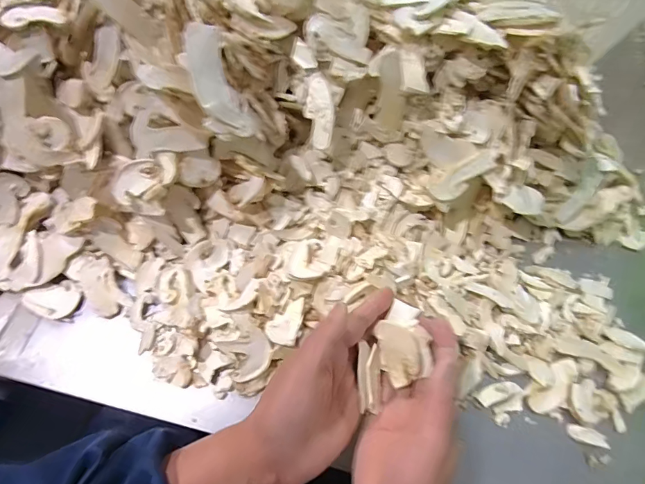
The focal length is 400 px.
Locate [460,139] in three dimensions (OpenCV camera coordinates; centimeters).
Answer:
(15.1, -11.2, 44.1)

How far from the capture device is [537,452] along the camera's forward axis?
1.303ft

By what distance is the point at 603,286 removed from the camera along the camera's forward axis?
0.48 metres

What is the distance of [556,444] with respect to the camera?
0.40 m

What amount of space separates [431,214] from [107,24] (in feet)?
1.29

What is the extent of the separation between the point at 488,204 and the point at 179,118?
37.0 centimetres

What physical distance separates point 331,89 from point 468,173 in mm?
177

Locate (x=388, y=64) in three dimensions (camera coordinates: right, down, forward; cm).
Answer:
(6.8, -18.2, 41.2)

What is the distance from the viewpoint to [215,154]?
0.45 meters

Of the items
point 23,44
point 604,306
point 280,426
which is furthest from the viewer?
point 604,306

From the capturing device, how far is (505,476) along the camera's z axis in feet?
1.27

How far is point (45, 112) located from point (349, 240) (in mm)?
354

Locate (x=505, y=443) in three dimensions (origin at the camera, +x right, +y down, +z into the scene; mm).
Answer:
(180, 198, 396)

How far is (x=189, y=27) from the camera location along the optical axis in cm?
37.4

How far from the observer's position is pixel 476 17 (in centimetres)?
41.5

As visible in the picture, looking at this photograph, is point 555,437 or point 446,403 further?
point 555,437

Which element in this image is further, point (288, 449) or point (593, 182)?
point (593, 182)

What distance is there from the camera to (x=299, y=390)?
28.0 centimetres

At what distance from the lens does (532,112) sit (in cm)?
45.3

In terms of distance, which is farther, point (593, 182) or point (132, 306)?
point (593, 182)

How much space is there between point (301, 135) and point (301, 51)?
0.315ft

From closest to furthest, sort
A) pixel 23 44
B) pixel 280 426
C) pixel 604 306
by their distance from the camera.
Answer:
pixel 280 426 < pixel 23 44 < pixel 604 306

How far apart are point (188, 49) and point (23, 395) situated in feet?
3.73
